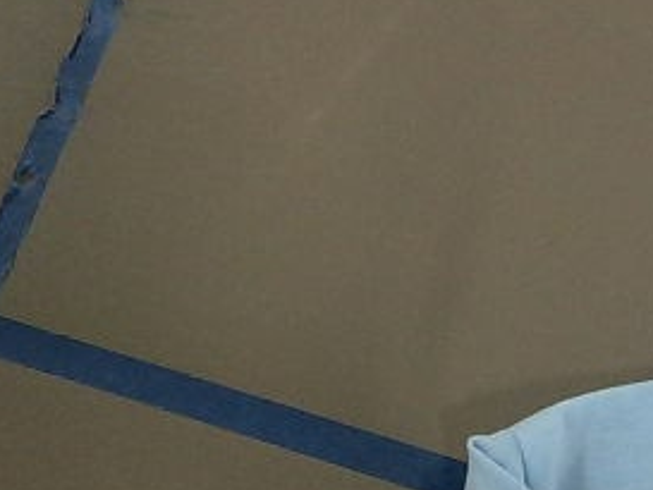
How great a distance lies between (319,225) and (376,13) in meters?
0.064

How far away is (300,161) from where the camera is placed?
0.293 m

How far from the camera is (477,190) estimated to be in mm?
288

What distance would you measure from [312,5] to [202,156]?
0.175 ft

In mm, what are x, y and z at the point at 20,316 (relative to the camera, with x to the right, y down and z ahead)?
(-77, 18, 282)

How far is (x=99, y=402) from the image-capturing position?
0.273 m

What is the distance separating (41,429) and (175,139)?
0.269 feet

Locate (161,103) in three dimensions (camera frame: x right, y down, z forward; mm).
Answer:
(-44, -38, 300)

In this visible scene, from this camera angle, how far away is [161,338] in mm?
278

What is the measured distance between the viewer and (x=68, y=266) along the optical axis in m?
0.286

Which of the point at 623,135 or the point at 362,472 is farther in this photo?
the point at 623,135

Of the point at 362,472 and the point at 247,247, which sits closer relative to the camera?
the point at 362,472

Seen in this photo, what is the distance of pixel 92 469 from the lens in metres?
0.268

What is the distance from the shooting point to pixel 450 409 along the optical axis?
0.269 metres

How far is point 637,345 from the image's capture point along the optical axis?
0.896 ft

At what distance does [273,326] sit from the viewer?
0.278 metres

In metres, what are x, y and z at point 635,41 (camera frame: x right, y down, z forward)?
(0.084, -0.055, 0.301)

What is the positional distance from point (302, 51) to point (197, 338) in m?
0.084

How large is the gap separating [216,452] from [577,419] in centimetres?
8.7
